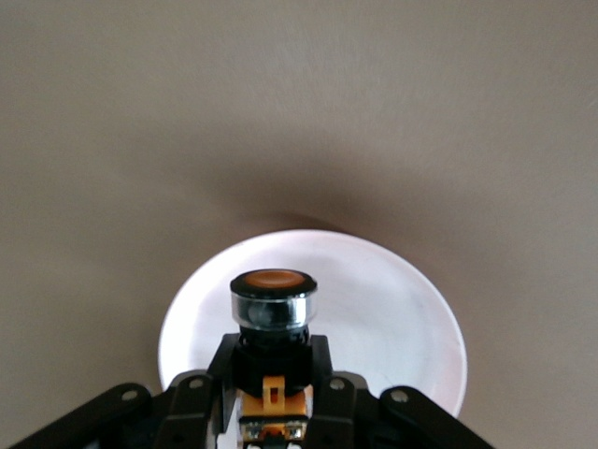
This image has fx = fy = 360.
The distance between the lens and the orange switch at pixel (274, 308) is 0.137 m.
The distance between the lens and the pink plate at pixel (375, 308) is 0.216 m.
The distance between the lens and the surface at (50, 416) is 0.270 m.
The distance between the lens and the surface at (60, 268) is 0.237 m.
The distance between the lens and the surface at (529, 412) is 0.235 m.
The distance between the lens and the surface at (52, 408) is 0.268 m.
